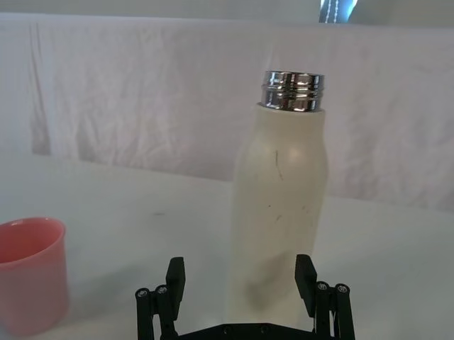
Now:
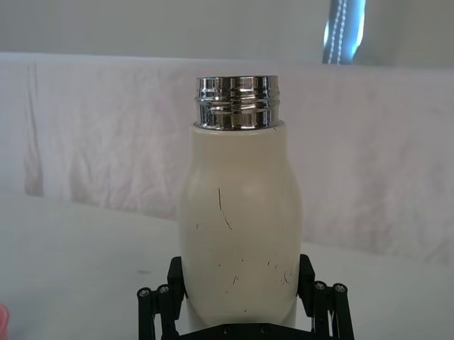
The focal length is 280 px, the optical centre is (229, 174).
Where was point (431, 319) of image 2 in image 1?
[407, 245]
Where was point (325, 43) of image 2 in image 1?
[322, 4]
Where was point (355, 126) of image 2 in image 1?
[349, 84]
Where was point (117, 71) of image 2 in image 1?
[120, 31]
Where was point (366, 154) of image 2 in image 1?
[358, 110]
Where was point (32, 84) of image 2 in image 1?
[35, 45]
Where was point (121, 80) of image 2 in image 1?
[125, 40]
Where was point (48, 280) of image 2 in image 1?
[77, 222]
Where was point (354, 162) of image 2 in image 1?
[347, 118]
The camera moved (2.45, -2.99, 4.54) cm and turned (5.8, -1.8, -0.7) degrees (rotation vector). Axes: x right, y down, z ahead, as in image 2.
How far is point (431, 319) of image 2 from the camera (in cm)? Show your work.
In image 1: (407, 245)
Lens distortion: small
Corrected for the turn = (407, 245) rotated by (-5.8, 1.8, 0.7) degrees = (425, 280)
Disparity in y = 280 - 319 = -39 px
Pixels from centre = 280 - 174 = 106 px
Depth = (focal length * move down - pixels from centre * move ahead) / disparity = (280 * (-2.99) - 106 * 4.54) / (-39) = (-837.2 - 481.24) / (-39) = -1318.44 / (-39) = 33.8 cm
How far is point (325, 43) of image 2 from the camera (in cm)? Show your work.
In image 1: (322, 4)
Lens distortion: small
Corrected for the turn = (322, 4) rotated by (-5.8, 1.8, 0.7) degrees = (328, 40)
Disparity in x = 328 - 325 = 3 px, too small to triangulate
Depth: about 67.2 cm
